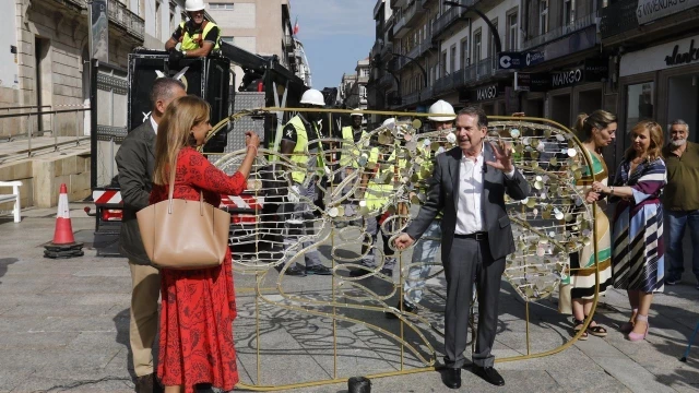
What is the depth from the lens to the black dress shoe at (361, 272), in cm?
781.2
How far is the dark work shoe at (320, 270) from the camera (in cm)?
768.0
